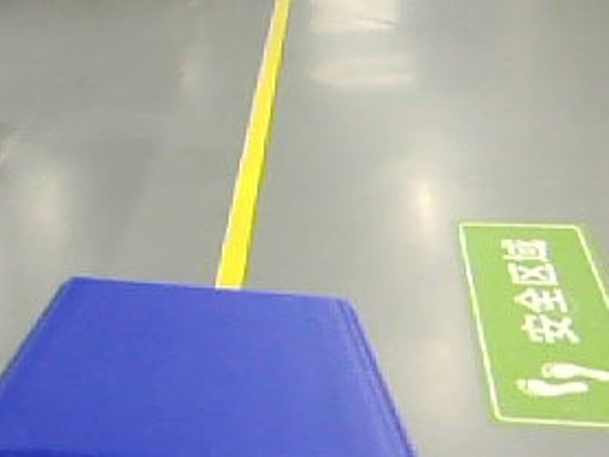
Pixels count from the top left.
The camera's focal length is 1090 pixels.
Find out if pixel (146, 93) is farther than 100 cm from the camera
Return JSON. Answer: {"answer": true}
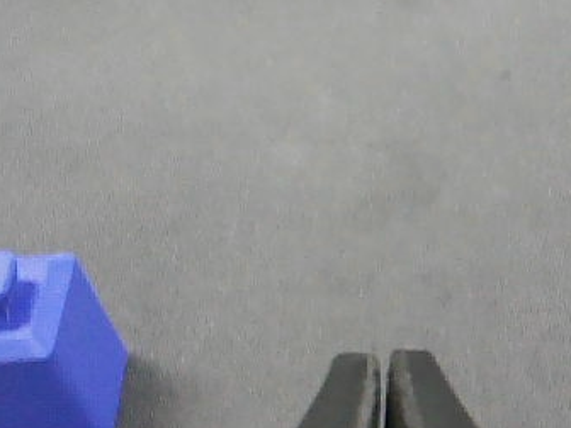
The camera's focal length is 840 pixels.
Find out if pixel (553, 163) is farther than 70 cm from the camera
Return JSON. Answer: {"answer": false}
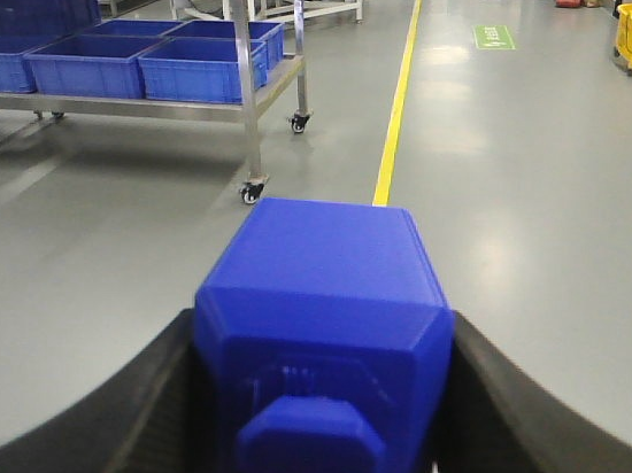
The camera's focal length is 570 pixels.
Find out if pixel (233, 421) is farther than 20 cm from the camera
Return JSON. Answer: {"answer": false}
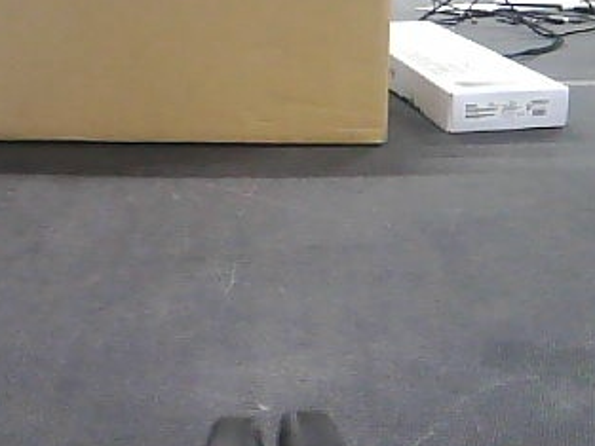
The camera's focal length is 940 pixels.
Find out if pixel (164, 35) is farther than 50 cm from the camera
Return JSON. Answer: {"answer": true}
